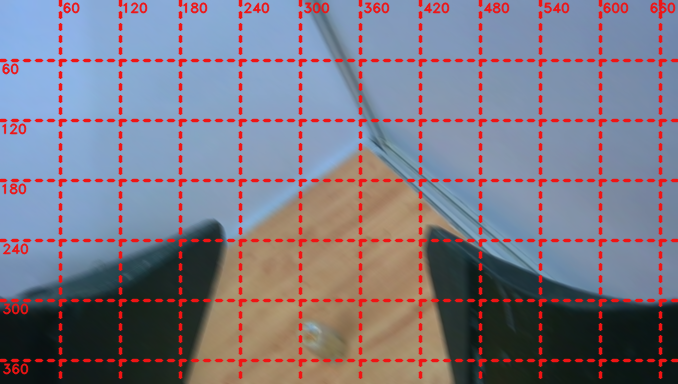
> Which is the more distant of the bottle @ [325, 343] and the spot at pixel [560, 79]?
bottle @ [325, 343]
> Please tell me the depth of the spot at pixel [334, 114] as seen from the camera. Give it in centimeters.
86.9
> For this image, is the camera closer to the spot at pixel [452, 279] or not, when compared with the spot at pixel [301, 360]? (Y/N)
Y
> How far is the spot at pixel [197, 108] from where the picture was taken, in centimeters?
72.2
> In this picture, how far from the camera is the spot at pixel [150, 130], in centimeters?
70.7
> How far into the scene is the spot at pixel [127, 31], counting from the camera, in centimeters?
60.3
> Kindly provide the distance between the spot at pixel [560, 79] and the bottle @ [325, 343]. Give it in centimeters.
47.2
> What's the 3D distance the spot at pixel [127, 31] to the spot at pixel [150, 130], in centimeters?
19.0
